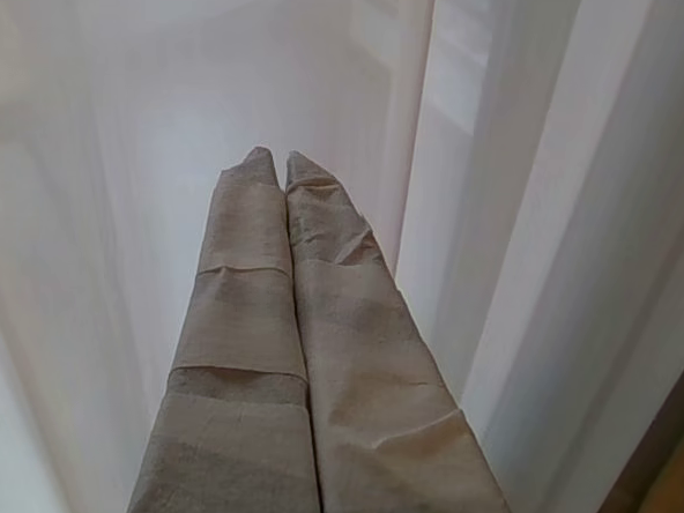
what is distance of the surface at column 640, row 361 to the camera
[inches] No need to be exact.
32 in
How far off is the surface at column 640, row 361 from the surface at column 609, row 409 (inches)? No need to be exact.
3 in
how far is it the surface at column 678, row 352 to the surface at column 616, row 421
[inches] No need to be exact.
5 in
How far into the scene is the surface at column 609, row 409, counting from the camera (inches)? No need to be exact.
34 in
